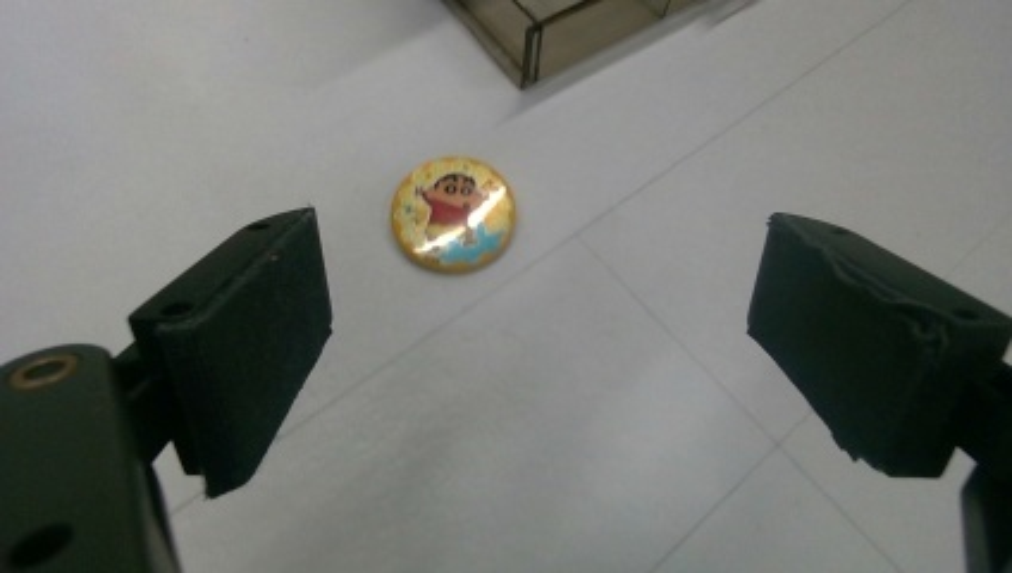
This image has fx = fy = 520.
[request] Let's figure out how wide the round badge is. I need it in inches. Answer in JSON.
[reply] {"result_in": 1.7}
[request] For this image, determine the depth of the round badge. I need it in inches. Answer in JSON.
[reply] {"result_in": 7.0}
